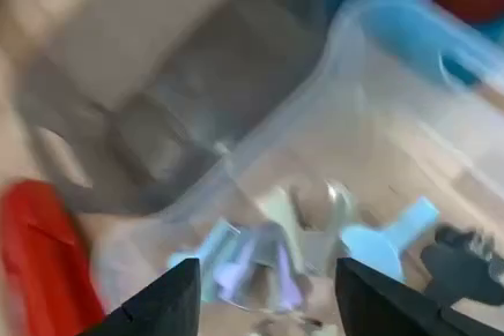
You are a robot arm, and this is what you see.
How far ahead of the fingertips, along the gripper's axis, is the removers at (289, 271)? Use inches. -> 3.6 inches
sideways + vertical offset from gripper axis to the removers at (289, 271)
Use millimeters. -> right: 19 millimeters; down: 54 millimeters
